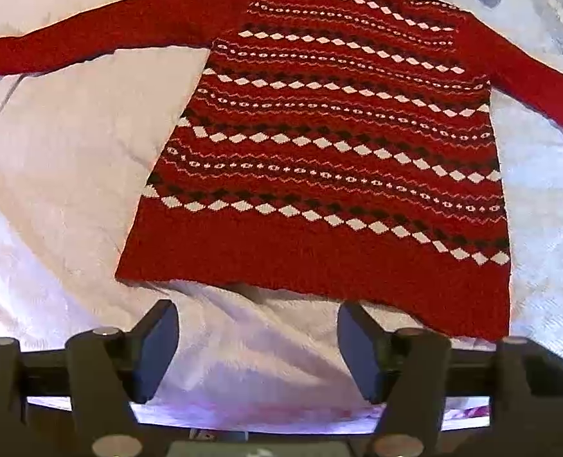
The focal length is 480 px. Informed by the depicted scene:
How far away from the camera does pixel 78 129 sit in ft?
1.76

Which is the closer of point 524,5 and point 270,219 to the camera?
point 270,219

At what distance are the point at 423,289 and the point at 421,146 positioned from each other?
6.92 inches

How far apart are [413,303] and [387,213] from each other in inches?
3.92

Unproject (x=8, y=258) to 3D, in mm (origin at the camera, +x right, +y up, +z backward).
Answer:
(-282, -34, -442)

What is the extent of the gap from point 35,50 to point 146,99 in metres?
0.21

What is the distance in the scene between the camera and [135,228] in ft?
1.53

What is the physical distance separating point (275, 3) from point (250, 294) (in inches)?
17.70

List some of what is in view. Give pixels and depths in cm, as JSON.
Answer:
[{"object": "bed", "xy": [11, 183], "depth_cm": 48.9}]

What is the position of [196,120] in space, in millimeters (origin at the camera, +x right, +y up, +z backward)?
(-98, 125, -544)

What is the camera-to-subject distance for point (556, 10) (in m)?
0.72

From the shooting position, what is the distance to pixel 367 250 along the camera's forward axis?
47.7 centimetres

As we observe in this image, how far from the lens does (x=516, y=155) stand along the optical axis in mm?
556

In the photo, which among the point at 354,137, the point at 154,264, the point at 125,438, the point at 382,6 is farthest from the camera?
the point at 382,6

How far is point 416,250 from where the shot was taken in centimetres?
48.2

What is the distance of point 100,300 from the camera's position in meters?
0.43

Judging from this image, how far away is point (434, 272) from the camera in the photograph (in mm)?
474

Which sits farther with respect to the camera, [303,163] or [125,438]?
[303,163]
